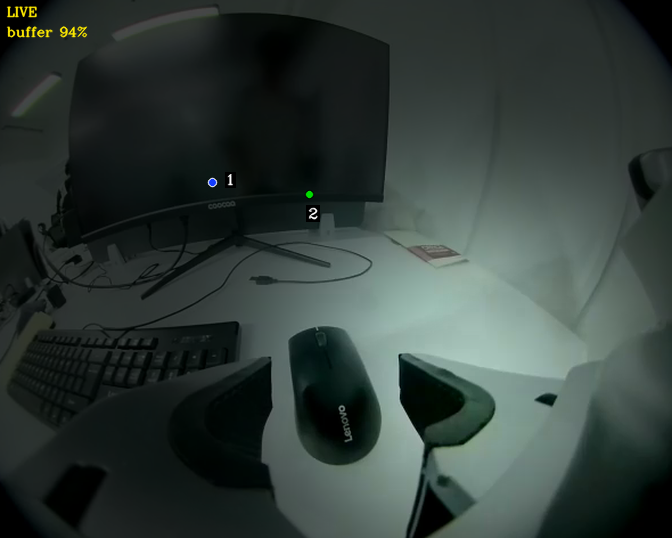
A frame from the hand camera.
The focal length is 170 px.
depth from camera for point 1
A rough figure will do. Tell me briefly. 211 mm.
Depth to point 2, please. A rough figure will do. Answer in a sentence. Point 2 sits about 281 mm away.
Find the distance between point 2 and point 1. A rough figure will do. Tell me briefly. Around 155 mm.
